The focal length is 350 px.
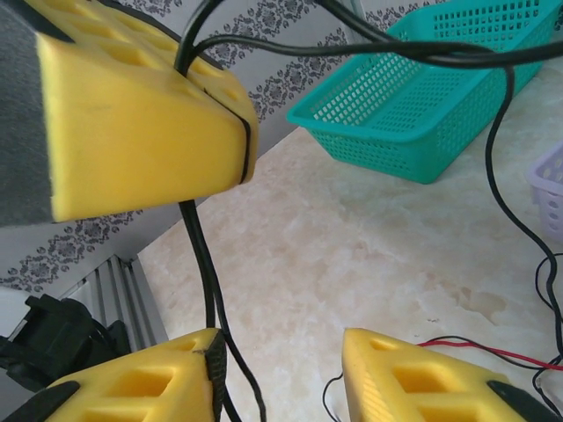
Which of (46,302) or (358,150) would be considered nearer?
(46,302)

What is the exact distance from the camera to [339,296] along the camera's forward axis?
0.387 meters

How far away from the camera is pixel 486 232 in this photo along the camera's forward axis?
1.180ft

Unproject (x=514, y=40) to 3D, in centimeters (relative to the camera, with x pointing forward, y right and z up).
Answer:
(39.7, 26.9, 20.2)

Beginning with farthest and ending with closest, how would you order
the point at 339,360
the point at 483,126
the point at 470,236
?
the point at 483,126, the point at 470,236, the point at 339,360

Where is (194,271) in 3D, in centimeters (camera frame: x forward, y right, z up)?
(54.4, -13.7, -8.9)

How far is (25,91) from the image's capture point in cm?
6.3

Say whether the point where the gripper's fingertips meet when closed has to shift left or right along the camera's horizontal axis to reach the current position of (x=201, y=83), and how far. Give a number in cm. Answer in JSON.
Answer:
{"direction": "left", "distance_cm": 1.9}

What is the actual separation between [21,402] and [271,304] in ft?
1.379

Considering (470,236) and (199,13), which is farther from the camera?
(470,236)

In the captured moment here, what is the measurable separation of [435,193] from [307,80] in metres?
0.481

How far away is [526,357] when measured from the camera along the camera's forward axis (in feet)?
0.874

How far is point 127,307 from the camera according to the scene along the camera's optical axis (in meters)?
0.562

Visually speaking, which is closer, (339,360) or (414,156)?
(339,360)

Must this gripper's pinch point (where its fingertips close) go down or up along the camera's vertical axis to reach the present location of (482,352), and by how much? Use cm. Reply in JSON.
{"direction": "down", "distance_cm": 7.8}

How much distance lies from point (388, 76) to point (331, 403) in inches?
21.46

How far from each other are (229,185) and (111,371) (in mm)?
44

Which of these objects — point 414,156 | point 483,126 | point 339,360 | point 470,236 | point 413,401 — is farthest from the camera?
point 483,126

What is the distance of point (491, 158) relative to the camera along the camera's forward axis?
42.9 cm

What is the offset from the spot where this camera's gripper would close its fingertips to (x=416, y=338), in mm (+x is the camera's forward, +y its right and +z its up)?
(221, 123, -78)

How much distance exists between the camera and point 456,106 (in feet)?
1.196

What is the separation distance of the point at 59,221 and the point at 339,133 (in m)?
0.399

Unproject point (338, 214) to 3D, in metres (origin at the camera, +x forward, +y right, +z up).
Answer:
(0.486, 0.079, 0.000)

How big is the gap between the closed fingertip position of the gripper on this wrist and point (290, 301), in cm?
32.9

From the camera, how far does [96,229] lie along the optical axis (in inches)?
26.69

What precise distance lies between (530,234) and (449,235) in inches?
2.86

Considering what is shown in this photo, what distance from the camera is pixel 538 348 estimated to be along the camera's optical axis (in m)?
0.267
